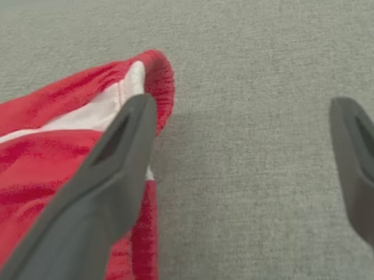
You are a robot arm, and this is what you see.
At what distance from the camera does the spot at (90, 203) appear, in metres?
0.082 metres.
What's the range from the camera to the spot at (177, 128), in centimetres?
21.2 centimetres.
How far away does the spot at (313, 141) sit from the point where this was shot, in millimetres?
184 millimetres.
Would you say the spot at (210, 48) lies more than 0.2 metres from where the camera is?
Yes.
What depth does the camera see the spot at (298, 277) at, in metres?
0.150 metres.
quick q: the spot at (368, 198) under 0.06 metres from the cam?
No.
